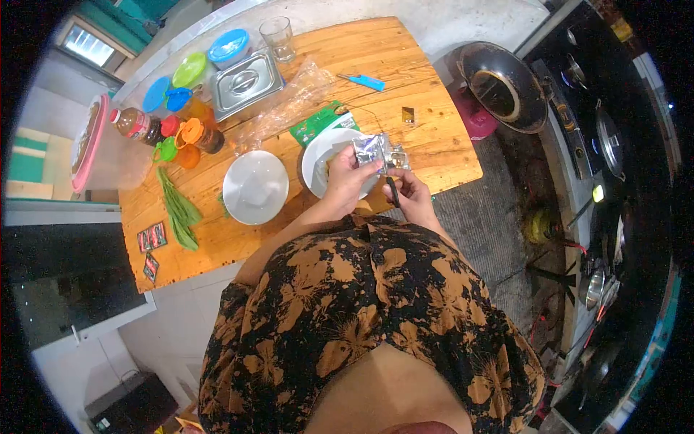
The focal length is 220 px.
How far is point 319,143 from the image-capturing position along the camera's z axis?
45.8 centimetres

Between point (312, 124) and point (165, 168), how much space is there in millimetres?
477

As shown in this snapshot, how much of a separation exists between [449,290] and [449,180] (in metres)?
0.360

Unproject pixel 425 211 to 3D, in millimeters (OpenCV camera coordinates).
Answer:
(130, -14, 353)

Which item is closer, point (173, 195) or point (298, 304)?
point (298, 304)

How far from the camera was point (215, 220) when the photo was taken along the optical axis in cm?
50.5

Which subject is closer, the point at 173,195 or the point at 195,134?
the point at 195,134

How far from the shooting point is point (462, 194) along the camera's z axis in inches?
50.36

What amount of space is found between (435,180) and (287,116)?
385mm

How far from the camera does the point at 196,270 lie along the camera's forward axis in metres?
0.504

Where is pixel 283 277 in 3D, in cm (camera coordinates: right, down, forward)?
(-6.8, 6.2, 22.8)

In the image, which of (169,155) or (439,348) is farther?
(169,155)

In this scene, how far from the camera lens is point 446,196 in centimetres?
129.3

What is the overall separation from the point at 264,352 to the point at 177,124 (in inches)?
21.97

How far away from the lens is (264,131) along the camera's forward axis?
0.475m

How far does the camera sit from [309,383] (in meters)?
0.153

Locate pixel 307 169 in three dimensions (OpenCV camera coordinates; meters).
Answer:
(-0.081, -0.105, 0.449)

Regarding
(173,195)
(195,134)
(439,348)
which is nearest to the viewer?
(439,348)

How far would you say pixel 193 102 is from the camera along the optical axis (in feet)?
1.256

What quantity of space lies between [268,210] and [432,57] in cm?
95.0

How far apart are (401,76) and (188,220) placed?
0.695 m

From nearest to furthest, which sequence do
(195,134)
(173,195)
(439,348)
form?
(439,348) → (195,134) → (173,195)

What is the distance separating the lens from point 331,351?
0.582 feet
